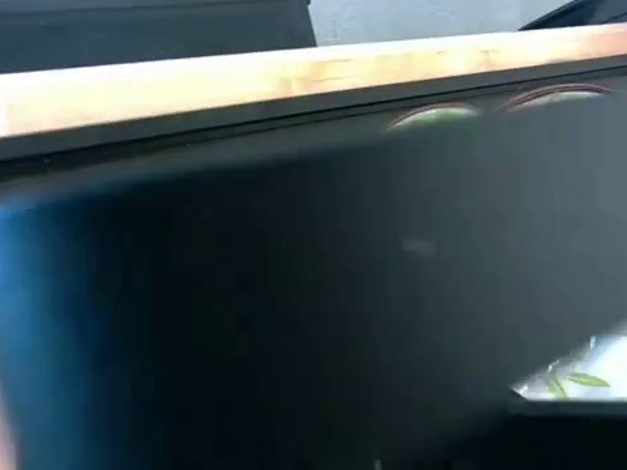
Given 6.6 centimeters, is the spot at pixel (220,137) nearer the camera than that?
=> nope
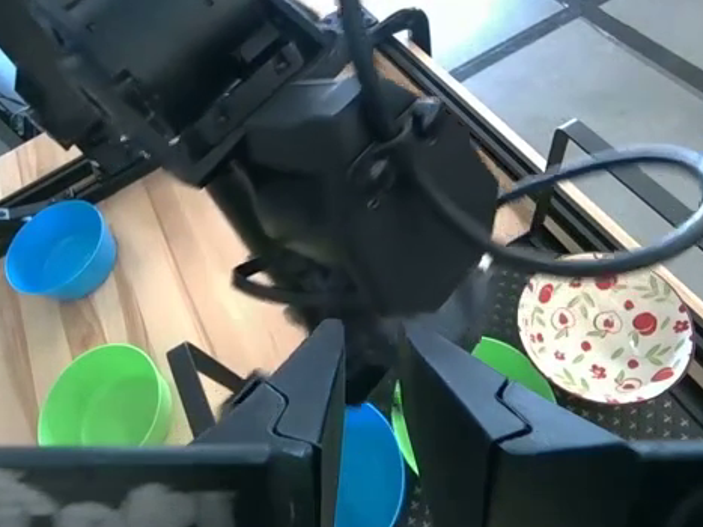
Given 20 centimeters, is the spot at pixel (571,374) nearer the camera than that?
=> nope
